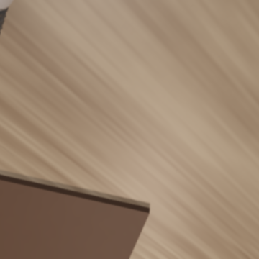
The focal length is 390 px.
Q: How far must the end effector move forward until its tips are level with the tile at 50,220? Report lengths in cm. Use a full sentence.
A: Projected onto the approach axis, the distance from the fingertips to the tile at 50,220 comes to 7 cm.
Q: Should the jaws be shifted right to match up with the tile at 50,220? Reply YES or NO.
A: NO
